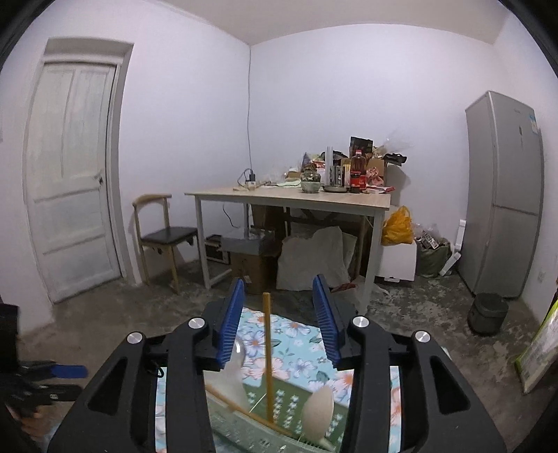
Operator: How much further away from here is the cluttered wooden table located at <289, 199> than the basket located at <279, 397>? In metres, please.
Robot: Roughly 0.81 m.
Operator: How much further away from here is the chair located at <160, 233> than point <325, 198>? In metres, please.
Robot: Roughly 0.51 m.
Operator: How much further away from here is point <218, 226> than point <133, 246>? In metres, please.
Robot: Roughly 0.78 m.
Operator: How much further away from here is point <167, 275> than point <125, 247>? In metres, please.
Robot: Roughly 0.26 m.
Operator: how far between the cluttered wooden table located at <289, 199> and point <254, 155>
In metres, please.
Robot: I'd say 1.79 m.
